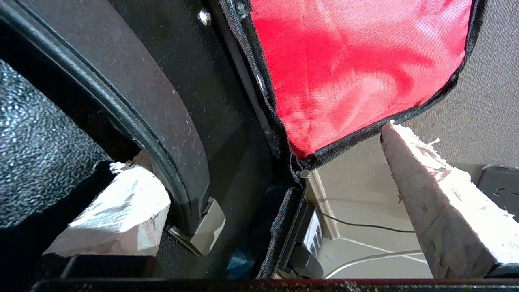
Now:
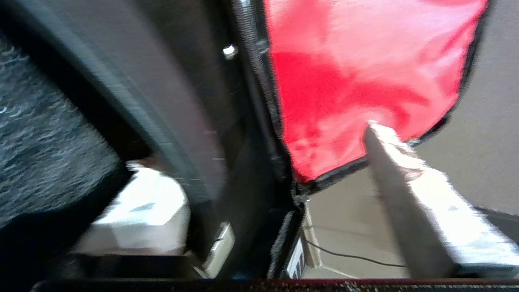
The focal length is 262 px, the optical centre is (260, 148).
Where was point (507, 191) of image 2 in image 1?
out of view
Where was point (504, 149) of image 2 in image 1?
out of view
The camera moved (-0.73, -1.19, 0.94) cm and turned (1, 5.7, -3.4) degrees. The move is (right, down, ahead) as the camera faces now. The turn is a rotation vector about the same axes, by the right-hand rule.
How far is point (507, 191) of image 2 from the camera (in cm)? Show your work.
Match in image 1: out of view, so can't triangulate
Estimated depth ≈ 32.2 cm
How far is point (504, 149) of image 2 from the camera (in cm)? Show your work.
Match in image 1: out of view, so can't triangulate
Estimated depth ≈ 28.7 cm
